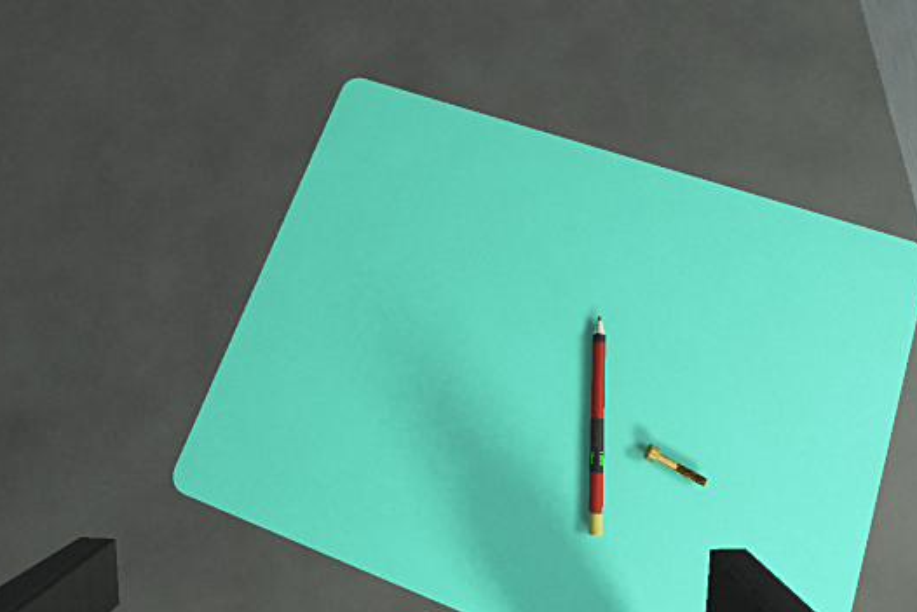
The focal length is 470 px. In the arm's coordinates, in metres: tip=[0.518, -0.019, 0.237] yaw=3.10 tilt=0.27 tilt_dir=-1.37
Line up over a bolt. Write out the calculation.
Bolt: at (672, 464)
Where the gripper would land: (483, 439)
Gap right in the image ~ 0.124 m
Gap up in the image ~ -0.012 m
Image right, in the arm's axes = (cos(yaw), sin(yaw)) = (cos(3.10), sin(3.10)) = (-0.999, 0.042)
Image up, in the arm's axes = (-sin(yaw), cos(yaw)) = (-0.042, -0.999)
Move = gap right * image right + gap up * image up = 0.124 * (-0.999, 0.042) + (-0.012) * (-0.042, -0.999) = (-0.123, 0.017) m
Target = tip + move = (0.518, -0.019) + (-0.123, 0.017) = (0.395, -0.002) m
Distance to move = sqrt((-0.123)**2 + 0.017**2) = 0.124 m
Lined up before the move (within 0.02 m)? 0.124 >= 0.02, so no
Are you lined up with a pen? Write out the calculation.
Pen: at (597, 433)
Where the gripper would land: (483, 439)
Gap right in the image ~ 0.076 m
Gap up in the image ~ 0.007 m
Image right, in the arm's axes = (cos(yaw), sin(yaw)) = (cos(3.10), sin(3.10)) = (-0.999, 0.042)
Image up, in the arm's axes = (-sin(yaw), cos(yaw)) = (-0.042, -0.999)
Move = gap right * image right + gap up * image up = 0.076 * (-0.999, 0.042) + 0.007 * (-0.042, -0.999) = (-0.076, -0.004) m
Target = tip + move = (0.518, -0.019) + (-0.076, -0.004) = (0.442, -0.023) m
Distance to move = sqrt((-0.076)**2 + (-0.004)**2) = 0.076 m
Lined up (within 0.02 m)? 0.076 >= 0.02, so no
